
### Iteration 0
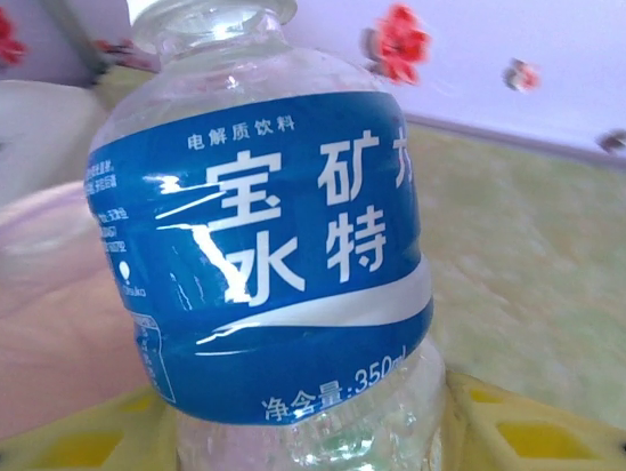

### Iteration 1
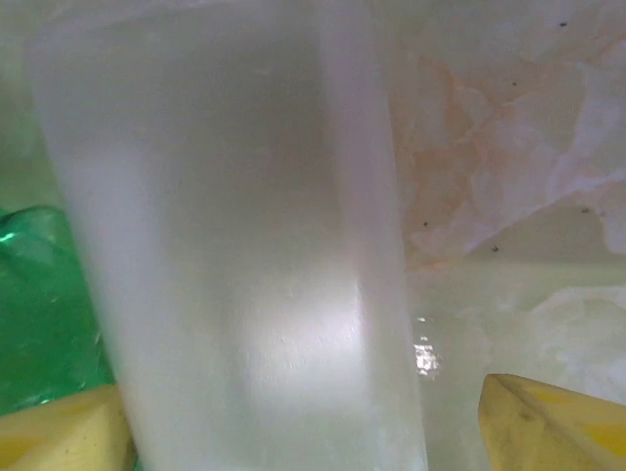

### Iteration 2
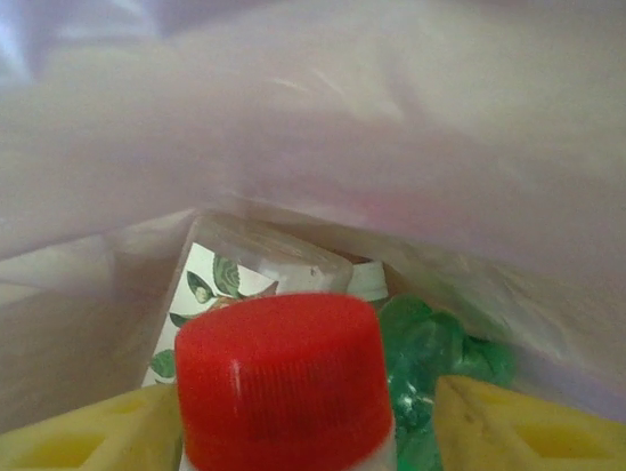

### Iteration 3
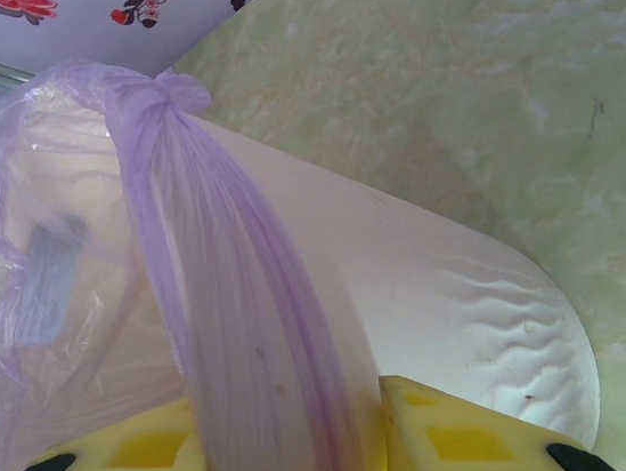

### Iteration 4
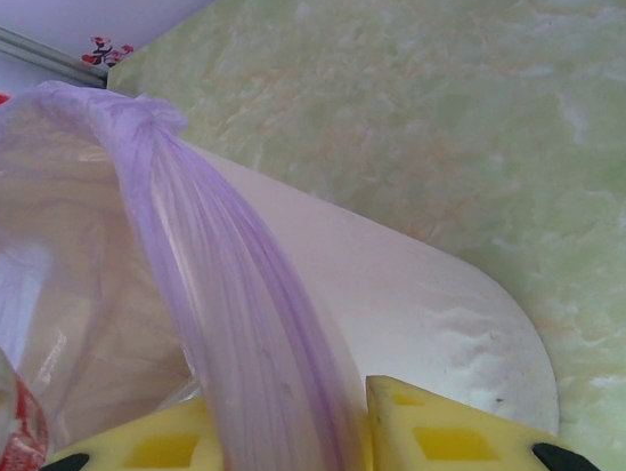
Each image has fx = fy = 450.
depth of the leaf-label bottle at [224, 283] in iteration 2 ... 0.158 m
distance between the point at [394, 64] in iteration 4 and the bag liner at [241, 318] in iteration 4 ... 0.383 m
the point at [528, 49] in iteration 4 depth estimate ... 0.336 m
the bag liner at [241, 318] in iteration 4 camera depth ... 0.078 m
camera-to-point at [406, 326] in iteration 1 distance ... 0.126 m
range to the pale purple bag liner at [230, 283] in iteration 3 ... 0.084 m
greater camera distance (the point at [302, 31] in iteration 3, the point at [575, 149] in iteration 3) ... the point at [302, 31] in iteration 3
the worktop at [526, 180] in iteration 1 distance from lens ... 0.119 m
